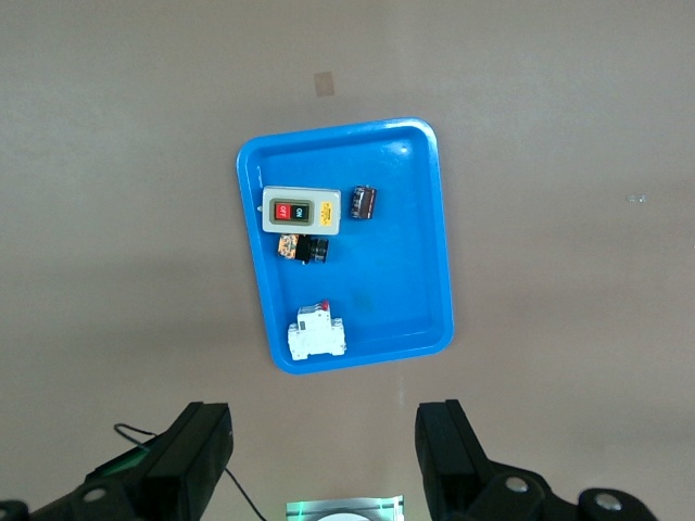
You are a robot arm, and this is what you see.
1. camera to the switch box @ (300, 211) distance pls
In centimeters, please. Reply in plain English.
The switch box @ (300, 211) appears at a camera distance of 53.3 centimeters.
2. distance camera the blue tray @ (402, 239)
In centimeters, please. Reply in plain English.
The blue tray @ (402, 239) sits 60.2 centimeters from the camera.
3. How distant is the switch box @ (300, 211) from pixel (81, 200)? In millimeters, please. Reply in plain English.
The estimated distance from the switch box @ (300, 211) to pixel (81, 200) is 303 millimeters.
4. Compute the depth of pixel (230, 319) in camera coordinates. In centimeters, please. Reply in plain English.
Measured from the camera, pixel (230, 319) is 61.2 centimeters away.
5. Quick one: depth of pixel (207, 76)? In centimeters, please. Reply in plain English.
Pixel (207, 76) lies at roughly 54.2 centimeters from the camera.
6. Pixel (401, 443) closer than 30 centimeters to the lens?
nope
